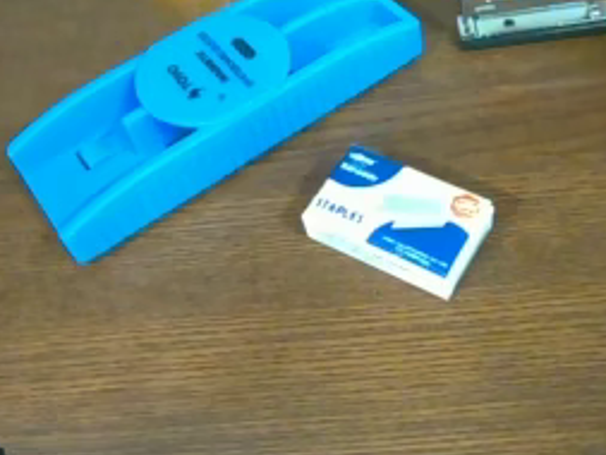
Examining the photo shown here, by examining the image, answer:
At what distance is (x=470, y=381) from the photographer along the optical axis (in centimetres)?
21.6

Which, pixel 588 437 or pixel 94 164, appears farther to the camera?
pixel 94 164

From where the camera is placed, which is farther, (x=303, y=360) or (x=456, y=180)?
(x=456, y=180)

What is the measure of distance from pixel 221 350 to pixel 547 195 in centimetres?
11.3

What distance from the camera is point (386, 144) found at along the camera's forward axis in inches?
10.64

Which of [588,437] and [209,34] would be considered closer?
[588,437]

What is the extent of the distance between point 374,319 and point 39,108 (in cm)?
16.3

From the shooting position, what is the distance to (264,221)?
0.857 ft

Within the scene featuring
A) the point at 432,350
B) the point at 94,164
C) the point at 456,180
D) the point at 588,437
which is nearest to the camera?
the point at 588,437

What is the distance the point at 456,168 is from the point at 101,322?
12.3 centimetres

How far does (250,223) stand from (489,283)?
0.081 metres

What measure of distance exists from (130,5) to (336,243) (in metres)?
0.162

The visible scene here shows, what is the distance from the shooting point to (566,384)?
8.25 inches

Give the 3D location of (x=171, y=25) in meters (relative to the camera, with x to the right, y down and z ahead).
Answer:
(-0.053, -0.084, 0.329)

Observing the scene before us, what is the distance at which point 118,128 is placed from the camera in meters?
0.281

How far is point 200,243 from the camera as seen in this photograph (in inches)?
10.27

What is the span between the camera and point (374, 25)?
280 mm

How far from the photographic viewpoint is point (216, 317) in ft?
0.799

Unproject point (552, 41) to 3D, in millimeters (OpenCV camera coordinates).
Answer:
(95, -71, 285)

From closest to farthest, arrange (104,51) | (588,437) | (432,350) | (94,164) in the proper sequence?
(588,437)
(432,350)
(94,164)
(104,51)

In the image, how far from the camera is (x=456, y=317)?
0.228 metres

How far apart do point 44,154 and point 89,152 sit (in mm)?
15

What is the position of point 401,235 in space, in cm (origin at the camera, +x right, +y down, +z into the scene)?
(3.0, 0.2, 22.9)
